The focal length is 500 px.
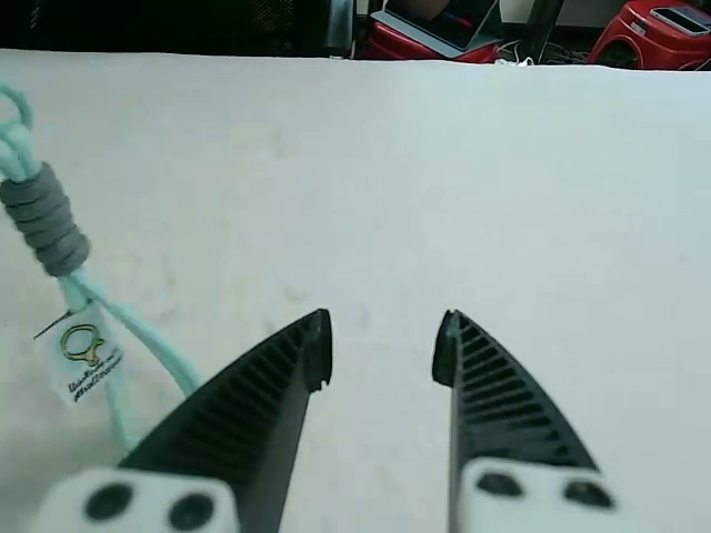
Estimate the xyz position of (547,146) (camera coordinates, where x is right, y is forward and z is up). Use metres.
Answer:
(0.154, 0.430, 0.103)

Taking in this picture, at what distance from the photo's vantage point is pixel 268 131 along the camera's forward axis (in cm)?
38.6

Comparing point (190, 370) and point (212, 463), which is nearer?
point (212, 463)

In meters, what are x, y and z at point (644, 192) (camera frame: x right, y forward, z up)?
(0.220, 0.398, 0.059)

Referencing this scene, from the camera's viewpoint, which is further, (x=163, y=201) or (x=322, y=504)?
(x=163, y=201)

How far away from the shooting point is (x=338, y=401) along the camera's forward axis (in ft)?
0.77

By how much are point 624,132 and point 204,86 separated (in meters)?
0.38

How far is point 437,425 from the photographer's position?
0.23 metres

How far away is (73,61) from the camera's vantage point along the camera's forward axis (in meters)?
0.42

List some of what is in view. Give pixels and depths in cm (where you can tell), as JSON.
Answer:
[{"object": "white table", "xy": [501, 168], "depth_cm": 39.6}, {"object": "teal cord", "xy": [159, 347]}]

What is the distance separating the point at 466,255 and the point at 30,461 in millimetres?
245

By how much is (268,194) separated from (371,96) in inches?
6.67

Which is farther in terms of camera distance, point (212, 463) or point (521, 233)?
point (521, 233)

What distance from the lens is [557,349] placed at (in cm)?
27.5

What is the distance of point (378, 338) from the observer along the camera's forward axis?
0.26 meters

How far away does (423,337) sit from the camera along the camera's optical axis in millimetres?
269

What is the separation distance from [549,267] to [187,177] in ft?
0.80

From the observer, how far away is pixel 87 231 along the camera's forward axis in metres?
0.29
